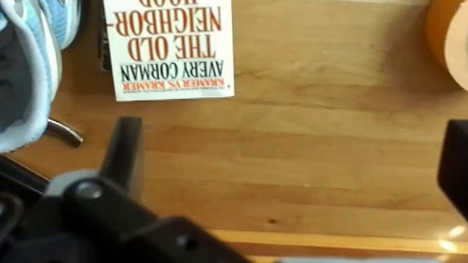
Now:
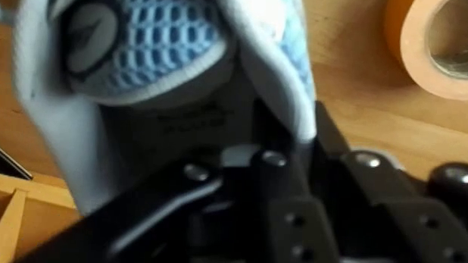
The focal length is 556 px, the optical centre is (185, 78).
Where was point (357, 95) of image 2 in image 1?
[416, 105]
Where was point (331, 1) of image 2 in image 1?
[374, 30]
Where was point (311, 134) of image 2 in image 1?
moved
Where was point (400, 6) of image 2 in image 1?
[438, 24]
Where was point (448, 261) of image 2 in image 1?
on the gripper
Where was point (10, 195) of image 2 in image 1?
out of view
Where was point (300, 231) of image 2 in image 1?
on the gripper
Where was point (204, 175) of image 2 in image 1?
on the gripper
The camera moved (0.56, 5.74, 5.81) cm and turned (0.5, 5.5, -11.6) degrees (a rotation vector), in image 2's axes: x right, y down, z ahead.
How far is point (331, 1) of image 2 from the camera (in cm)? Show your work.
Match in image 1: (374, 30)
Lens distortion: small
Corrected for the turn = (374, 30) rotated by (-0.5, -5.5, 11.6) degrees = (322, 69)
Parallax in y = 69 - 1 = 68 px
Pixels from centre = 69 - 78 = -9 px
Depth = (focal length * move down - pixels from centre * move ahead) / parallax = (556 * 5.74 - (-9) * 5.81) / 68 = (3191.44 - (-52.29)) / 68 = 3243.73 / 68 = 47.7 cm
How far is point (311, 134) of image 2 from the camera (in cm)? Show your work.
Match in image 1: it moved, so can't triangulate
Depth by eye ~ 13.8 cm
